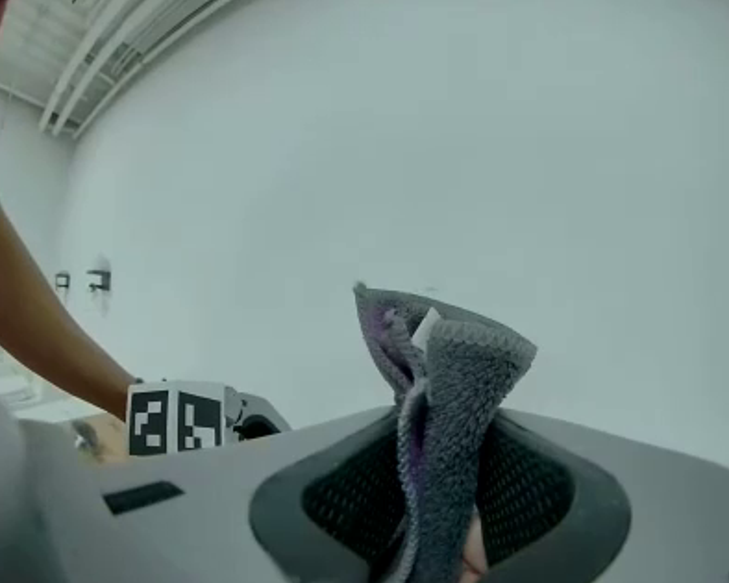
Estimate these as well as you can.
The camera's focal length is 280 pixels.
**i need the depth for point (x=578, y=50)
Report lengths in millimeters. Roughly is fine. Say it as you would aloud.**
Four hundred twenty-five millimetres

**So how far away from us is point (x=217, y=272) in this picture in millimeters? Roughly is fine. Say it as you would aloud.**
Eight hundred seventy millimetres

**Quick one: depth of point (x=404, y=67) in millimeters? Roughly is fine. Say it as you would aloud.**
Six hundred forty-three millimetres

